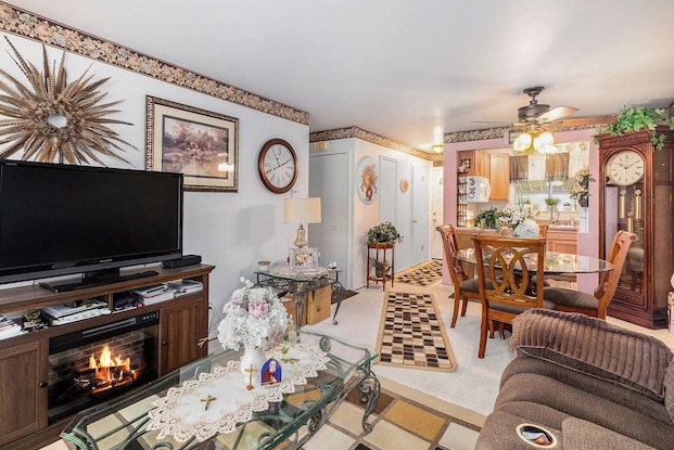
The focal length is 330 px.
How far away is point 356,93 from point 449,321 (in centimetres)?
267

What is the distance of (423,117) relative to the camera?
434cm

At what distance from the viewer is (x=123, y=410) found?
1.40m

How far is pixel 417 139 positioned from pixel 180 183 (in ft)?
14.1

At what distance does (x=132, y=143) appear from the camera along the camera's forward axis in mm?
2562

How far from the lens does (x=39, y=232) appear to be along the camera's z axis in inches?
74.1

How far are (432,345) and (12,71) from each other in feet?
12.0

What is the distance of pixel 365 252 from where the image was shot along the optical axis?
529 centimetres

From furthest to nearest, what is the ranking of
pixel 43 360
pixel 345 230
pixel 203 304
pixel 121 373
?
1. pixel 345 230
2. pixel 203 304
3. pixel 121 373
4. pixel 43 360

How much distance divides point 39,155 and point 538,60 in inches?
141

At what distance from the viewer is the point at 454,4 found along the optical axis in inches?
75.0

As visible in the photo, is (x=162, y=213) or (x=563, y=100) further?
(x=563, y=100)

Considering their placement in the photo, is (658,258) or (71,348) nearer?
(71,348)

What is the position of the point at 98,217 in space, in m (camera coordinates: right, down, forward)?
(-1.51, -0.05, 2.11)

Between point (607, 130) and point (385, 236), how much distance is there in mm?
2904

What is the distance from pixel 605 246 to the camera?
4.07m

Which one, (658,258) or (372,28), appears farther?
(658,258)

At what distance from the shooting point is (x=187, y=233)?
2.93 m

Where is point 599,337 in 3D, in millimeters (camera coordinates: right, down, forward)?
(1248, 536, 1600)

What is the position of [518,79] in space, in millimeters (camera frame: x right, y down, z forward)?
(1634, -1312, 3017)

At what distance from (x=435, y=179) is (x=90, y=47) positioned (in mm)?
6807

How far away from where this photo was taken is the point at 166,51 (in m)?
2.54

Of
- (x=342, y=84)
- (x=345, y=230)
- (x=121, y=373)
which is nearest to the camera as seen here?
(x=121, y=373)
